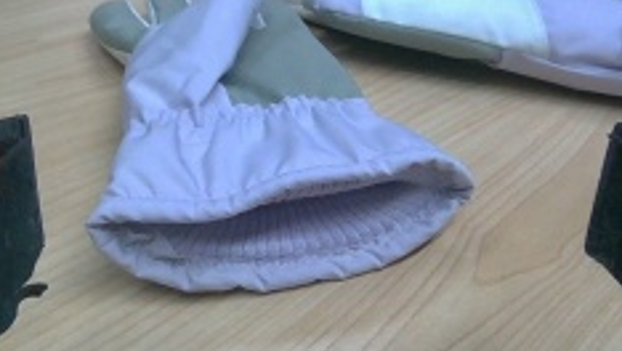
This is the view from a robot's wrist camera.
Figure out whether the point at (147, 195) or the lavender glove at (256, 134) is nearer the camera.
The point at (147, 195).
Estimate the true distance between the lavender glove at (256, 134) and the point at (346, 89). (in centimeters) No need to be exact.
6 centimeters.
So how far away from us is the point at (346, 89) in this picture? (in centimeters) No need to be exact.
23 centimeters.
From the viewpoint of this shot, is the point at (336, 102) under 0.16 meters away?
No.
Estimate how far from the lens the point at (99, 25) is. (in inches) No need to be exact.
12 inches.
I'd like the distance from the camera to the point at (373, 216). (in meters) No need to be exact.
0.19 meters.
